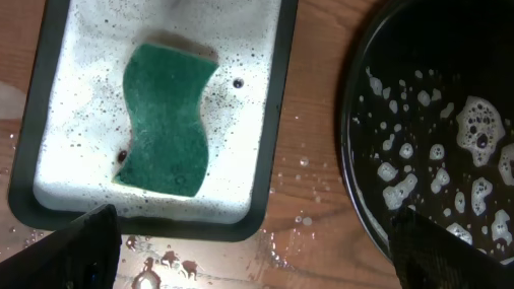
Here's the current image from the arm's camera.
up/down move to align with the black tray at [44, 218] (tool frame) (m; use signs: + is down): +0.105
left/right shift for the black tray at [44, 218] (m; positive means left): +0.153
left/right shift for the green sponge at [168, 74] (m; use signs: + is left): +0.068
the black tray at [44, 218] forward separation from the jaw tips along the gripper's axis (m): 0.107
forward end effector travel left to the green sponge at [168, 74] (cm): 17.3
